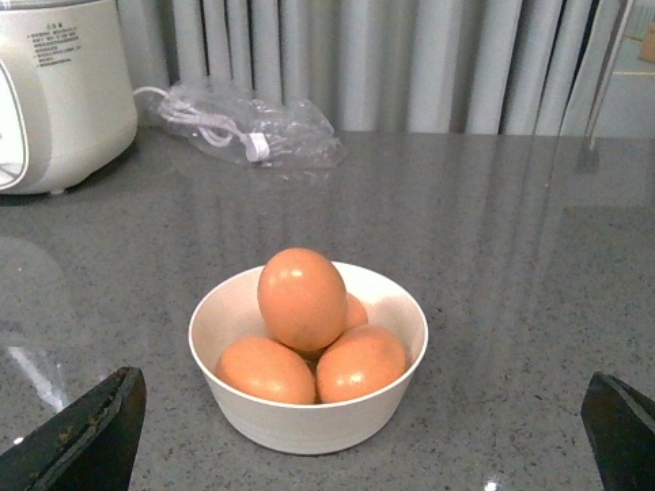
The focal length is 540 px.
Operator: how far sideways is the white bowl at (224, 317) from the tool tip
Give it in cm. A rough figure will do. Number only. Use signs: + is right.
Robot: -6
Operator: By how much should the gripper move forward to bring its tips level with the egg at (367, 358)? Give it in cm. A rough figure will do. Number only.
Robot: 12
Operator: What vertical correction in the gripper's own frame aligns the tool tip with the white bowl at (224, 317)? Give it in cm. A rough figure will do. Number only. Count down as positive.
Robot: 10
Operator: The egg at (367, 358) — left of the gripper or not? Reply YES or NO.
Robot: NO
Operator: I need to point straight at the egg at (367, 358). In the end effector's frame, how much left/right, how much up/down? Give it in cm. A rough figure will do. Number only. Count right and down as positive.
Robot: 2, 10
